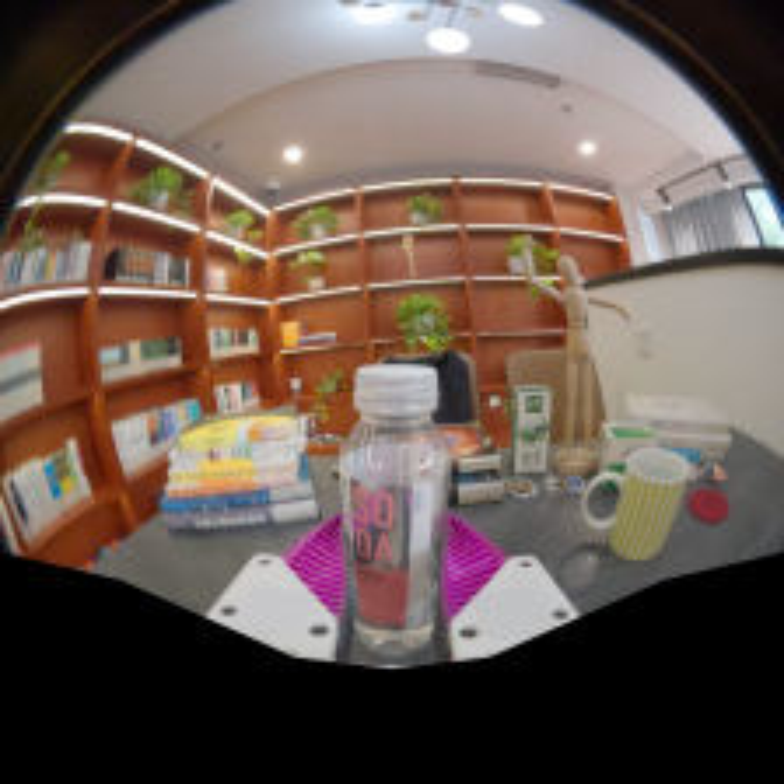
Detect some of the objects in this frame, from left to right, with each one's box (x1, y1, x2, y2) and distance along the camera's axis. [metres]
1. wooden bookshelf: [0, 133, 630, 567], 2.473 m
2. book: [161, 497, 318, 532], 0.367 m
3. green potted plant: [290, 248, 326, 290], 2.317 m
4. green potted plant: [294, 206, 340, 238], 2.194 m
5. green potted plant: [396, 294, 452, 354], 2.218 m
6. green potted plant: [406, 192, 441, 224], 2.097 m
7. beige chair: [508, 346, 606, 444], 1.002 m
8. green white box: [511, 385, 553, 472], 0.410 m
9. wooden mannequin figure: [522, 234, 630, 476], 0.387 m
10. green white box: [598, 420, 658, 472], 0.320 m

